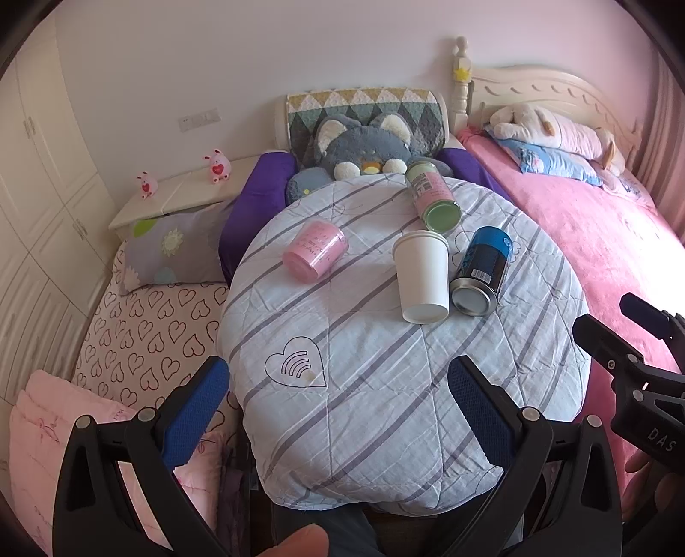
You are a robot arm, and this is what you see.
Measured end to end, the white paper cup at pixel (419, 254) is approximately 0.106 meters.
Between the white paper cup at pixel (419, 254) and the heart-print sheet at pixel (148, 339), the one closer to the camera is the white paper cup.
In reality, the white paper cup at pixel (419, 254) is 0.056 meters wide.
The real width of the pink cup at pixel (320, 242) is roughly 0.081 meters.
